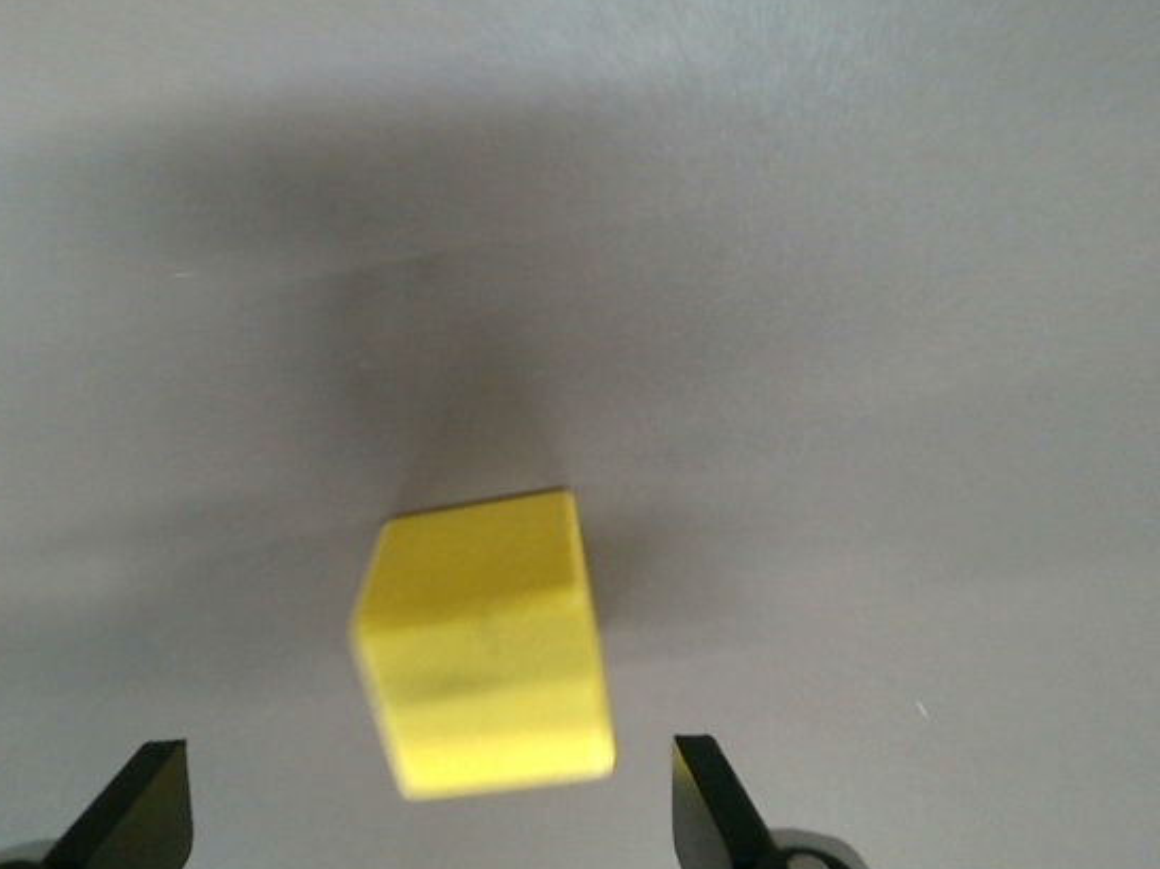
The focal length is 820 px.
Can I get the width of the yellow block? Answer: 4.9 cm
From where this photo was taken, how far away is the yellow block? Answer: 16.7 cm
